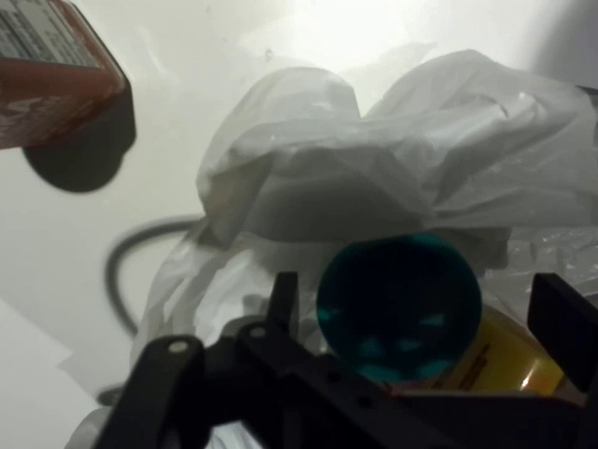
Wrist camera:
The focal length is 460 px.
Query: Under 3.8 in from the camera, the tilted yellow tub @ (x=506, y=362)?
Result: Nope
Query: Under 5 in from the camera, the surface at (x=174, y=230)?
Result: Nope
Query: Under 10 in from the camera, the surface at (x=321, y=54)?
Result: Yep
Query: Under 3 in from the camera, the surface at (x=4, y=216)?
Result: Nope
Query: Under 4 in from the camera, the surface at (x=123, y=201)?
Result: Nope
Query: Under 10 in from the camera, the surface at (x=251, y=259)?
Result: Yep
